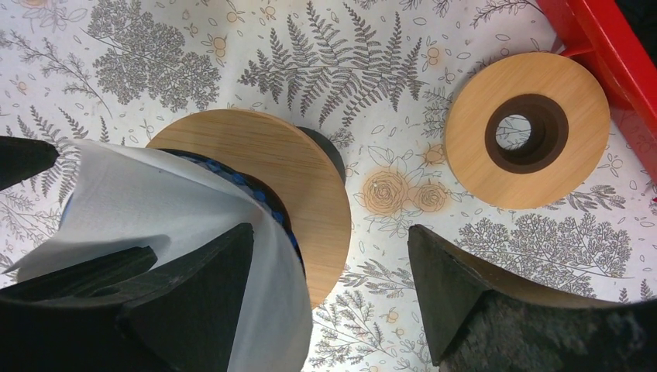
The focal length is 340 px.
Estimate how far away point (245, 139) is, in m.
0.160
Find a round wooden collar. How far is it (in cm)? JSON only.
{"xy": [254, 142], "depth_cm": 15.9}
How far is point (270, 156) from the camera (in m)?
0.160
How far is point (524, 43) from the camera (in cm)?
26.3
